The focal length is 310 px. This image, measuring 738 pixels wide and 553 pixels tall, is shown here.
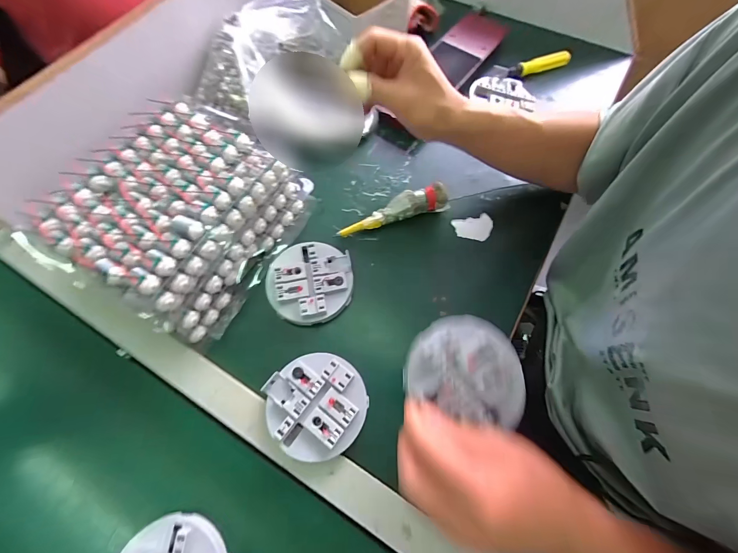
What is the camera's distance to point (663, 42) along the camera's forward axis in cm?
96.1

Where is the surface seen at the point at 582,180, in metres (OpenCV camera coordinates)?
(0.250, -0.113, 0.366)

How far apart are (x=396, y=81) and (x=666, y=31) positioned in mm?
1213

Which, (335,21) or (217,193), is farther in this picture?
(335,21)

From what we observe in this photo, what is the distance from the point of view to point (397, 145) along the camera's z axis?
0.478 metres

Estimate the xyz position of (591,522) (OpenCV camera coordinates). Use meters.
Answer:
(0.154, 0.171, 0.217)

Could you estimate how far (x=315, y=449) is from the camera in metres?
0.311

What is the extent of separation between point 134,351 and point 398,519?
338 millimetres

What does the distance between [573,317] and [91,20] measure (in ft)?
3.371

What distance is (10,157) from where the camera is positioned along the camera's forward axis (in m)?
0.354

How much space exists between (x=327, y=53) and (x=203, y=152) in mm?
287

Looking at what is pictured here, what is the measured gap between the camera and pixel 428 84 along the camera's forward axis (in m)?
0.317

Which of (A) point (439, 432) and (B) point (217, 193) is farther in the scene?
(B) point (217, 193)

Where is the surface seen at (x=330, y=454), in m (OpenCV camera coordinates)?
(-0.038, 0.177, 0.309)

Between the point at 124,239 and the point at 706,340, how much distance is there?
0.478 metres

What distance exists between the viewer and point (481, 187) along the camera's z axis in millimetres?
449

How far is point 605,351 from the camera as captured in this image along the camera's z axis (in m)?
0.275

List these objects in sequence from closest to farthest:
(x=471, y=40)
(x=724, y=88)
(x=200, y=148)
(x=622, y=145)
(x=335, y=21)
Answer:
(x=724, y=88) → (x=622, y=145) → (x=200, y=148) → (x=335, y=21) → (x=471, y=40)

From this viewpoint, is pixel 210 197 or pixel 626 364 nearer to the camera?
pixel 626 364

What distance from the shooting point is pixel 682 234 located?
21.9 cm

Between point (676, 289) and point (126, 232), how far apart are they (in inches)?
18.66

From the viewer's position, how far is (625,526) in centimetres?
23.2

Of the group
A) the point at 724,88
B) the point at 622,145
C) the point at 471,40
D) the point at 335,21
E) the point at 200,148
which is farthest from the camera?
the point at 471,40
